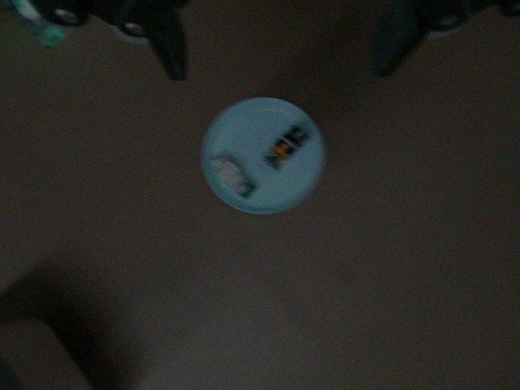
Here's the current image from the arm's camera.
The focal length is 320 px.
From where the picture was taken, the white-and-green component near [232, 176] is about 0.460 m away.
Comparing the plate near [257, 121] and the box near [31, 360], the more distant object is the plate.
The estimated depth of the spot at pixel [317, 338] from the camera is 0.443 m.
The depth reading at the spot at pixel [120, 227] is 0.499 m.
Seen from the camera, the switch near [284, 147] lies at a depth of 0.460 m.
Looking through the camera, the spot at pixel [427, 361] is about 0.424 m away.
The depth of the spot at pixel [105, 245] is 0.496 m.
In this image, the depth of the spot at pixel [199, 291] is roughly 0.469 m.
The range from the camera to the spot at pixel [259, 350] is 0.447 m.
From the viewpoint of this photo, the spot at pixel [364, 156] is 0.481 m away.
